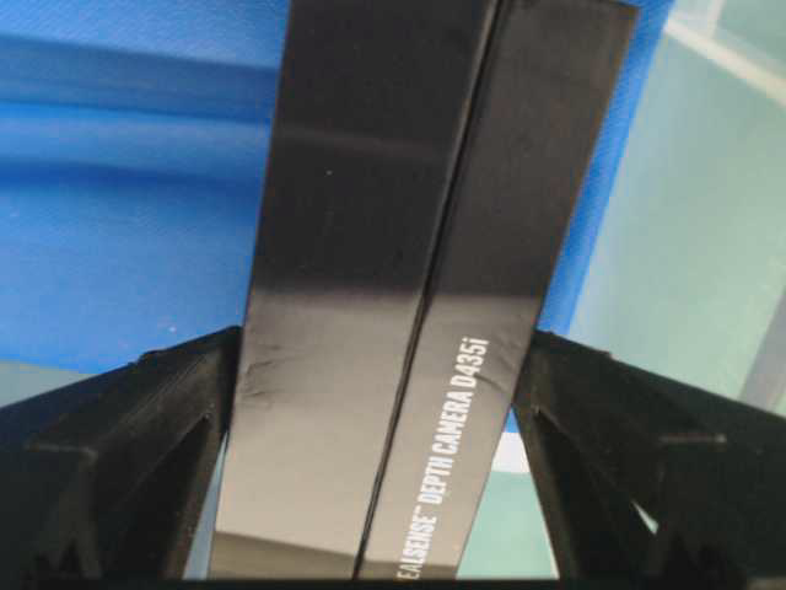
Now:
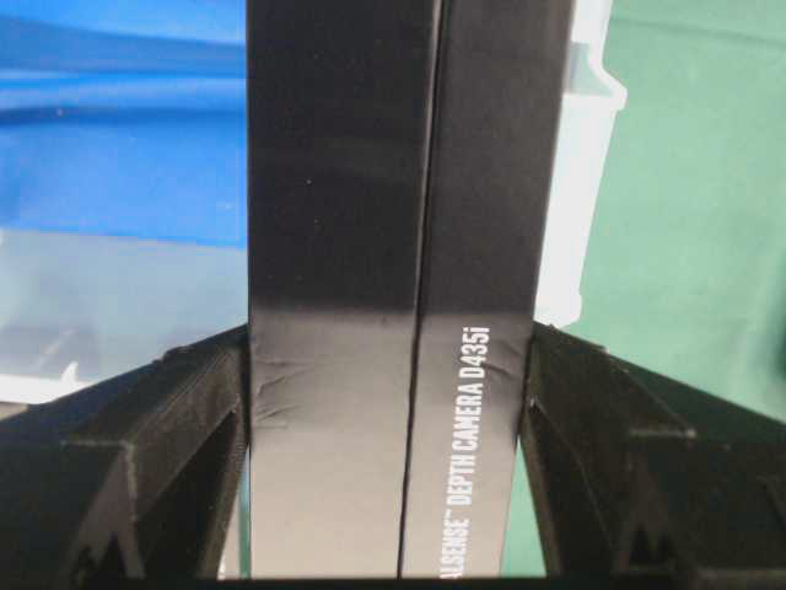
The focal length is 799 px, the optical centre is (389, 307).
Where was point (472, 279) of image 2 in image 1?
moved
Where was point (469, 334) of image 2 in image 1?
moved
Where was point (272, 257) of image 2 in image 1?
moved
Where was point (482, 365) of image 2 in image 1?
moved
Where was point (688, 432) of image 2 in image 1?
on the gripper
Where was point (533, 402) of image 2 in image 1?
moved
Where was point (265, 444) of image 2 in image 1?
moved
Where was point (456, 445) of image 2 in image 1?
moved
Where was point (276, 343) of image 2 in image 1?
moved
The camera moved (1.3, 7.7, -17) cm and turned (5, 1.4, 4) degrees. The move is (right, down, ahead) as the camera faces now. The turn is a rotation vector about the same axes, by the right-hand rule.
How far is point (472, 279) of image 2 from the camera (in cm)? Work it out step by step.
In image 1: it moved, so can't triangulate
Depth by eye ≈ 13.6 cm
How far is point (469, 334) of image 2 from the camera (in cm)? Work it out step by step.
In image 1: it moved, so can't triangulate
Depth by eye ≈ 14.0 cm
